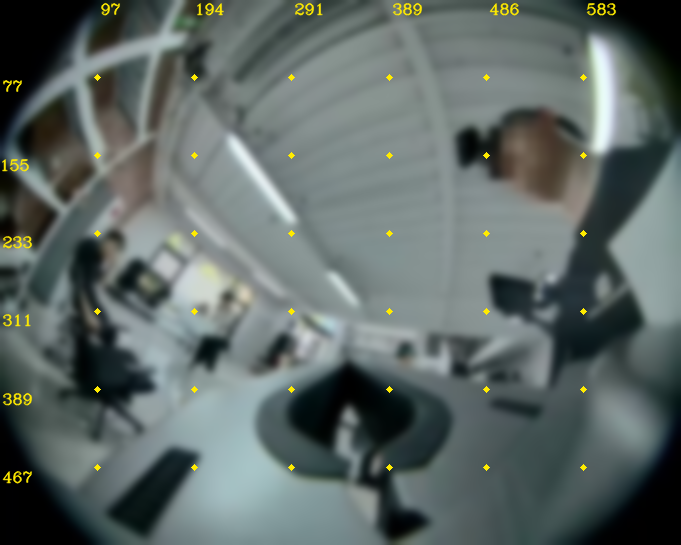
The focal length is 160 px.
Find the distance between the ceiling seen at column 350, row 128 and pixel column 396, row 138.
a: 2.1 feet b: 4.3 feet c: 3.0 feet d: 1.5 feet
d
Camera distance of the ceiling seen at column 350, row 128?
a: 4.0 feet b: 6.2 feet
a
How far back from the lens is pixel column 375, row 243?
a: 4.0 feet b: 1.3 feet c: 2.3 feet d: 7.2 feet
d
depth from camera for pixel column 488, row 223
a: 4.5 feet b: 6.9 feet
a
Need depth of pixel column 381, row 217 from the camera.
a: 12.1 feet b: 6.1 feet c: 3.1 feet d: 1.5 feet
b
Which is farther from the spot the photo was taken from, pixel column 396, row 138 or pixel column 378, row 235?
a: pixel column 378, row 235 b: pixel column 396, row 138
a
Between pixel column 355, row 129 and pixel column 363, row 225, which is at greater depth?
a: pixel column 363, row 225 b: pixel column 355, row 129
a
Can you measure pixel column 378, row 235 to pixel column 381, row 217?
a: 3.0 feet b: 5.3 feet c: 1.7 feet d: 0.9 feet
d
